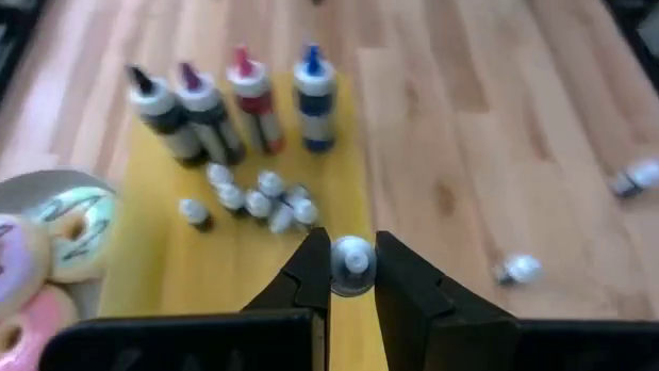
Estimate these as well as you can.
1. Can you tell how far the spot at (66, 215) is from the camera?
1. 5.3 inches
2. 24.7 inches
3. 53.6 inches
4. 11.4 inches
4
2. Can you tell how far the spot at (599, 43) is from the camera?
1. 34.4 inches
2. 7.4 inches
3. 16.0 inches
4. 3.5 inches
3
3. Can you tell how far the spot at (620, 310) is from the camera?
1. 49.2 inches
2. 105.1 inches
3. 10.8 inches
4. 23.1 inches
3
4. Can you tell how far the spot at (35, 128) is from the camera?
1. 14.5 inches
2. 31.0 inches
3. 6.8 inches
1
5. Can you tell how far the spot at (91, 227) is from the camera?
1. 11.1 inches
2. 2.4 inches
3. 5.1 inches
1
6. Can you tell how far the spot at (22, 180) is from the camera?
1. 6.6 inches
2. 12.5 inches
2
